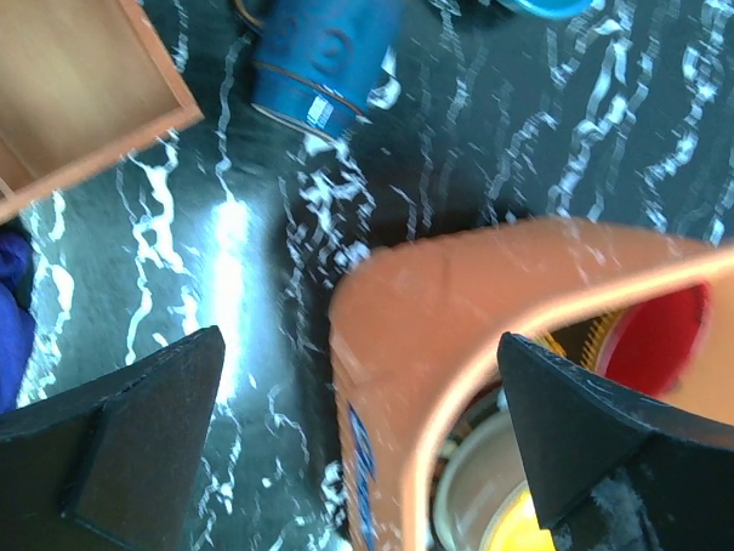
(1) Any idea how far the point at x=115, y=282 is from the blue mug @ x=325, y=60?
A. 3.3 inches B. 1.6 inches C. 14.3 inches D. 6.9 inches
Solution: D.
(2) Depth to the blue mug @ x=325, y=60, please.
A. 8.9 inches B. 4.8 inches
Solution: A.
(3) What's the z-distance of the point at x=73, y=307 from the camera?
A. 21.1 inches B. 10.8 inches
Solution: B.
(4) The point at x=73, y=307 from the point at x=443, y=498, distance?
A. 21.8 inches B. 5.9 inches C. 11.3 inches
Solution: C.
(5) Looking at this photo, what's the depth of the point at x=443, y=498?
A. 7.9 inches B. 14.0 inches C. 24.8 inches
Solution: B.
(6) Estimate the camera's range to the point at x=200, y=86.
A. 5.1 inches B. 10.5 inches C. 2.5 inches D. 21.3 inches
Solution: B.
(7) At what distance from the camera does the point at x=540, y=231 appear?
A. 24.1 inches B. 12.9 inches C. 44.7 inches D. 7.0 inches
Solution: B.
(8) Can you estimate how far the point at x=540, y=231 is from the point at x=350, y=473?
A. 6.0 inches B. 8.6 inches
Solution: B.
